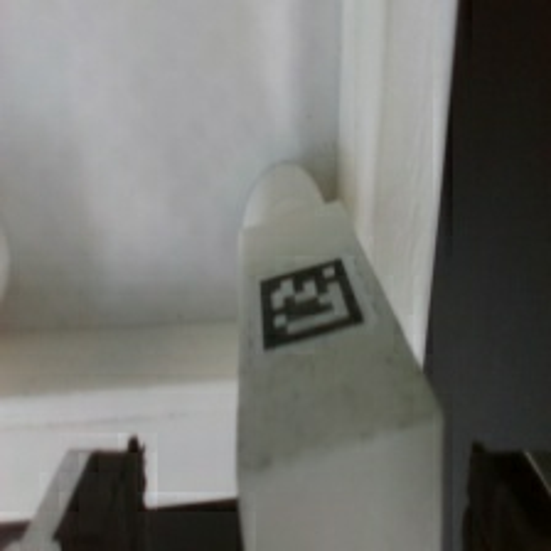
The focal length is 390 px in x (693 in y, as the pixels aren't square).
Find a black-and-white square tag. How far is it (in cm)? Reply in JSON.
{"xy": [313, 301], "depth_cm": 8.8}
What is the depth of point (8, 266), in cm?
13.9
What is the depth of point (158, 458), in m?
0.135
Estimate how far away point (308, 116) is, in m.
0.142
